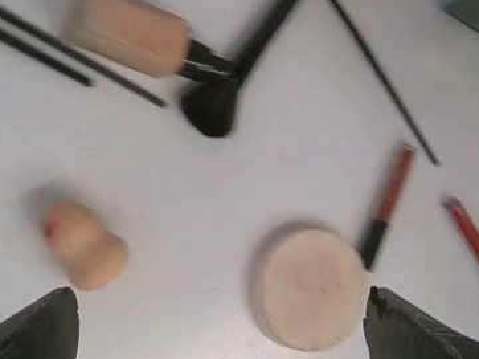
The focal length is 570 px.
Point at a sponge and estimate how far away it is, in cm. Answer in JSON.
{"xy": [86, 248], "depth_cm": 31.4}
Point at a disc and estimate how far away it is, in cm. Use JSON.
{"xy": [308, 289], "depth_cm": 40.0}
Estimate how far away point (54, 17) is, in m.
0.334
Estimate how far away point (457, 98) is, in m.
0.471
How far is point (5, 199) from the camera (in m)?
0.325
